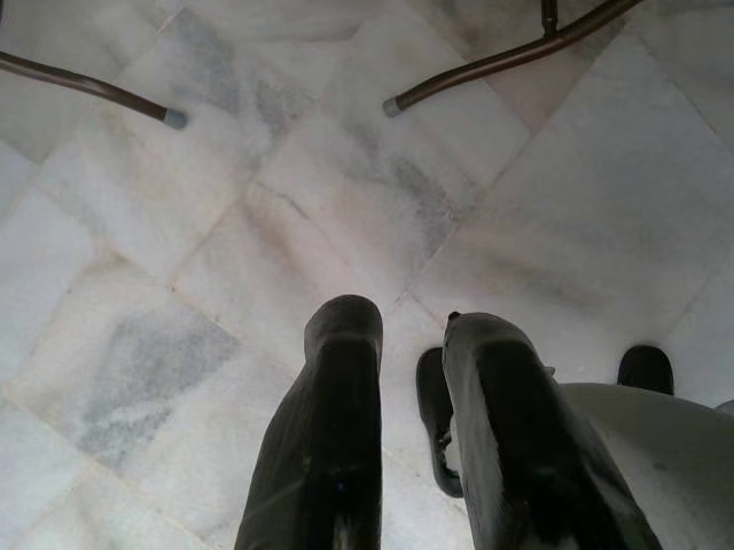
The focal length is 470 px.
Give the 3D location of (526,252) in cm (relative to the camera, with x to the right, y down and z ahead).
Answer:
(22.0, -3.3, 66.4)

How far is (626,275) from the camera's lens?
2.153ft

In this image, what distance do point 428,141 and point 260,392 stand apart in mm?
432

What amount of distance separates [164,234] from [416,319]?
0.387m

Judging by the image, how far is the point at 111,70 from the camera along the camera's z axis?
72.8cm

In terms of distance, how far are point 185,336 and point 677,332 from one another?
2.257 ft

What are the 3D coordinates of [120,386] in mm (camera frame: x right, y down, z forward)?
(-356, 158, 670)

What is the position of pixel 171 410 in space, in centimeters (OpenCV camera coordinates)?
(-28.1, 19.0, 66.4)

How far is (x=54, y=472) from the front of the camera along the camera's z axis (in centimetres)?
66.5

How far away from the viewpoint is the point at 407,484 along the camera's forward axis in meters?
0.635

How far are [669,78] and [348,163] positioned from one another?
1.605ft

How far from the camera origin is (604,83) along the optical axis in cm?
68.9

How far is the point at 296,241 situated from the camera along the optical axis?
679 mm

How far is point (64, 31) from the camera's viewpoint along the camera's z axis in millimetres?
748

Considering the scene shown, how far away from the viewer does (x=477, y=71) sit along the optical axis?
2.088 feet

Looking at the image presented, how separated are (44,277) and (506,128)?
71.3 cm

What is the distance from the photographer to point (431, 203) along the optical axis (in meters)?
0.677

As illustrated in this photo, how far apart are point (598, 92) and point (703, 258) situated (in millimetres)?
280
